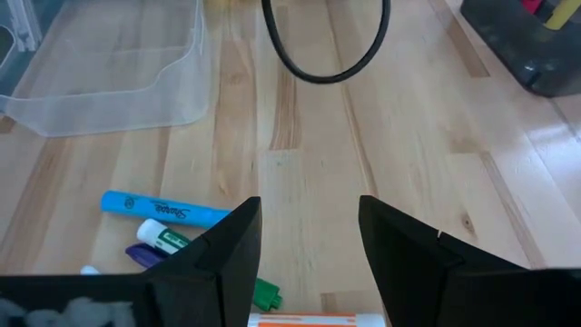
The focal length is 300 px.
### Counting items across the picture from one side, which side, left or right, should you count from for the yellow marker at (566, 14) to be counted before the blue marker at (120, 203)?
right

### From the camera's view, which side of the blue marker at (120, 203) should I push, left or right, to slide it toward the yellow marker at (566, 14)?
left

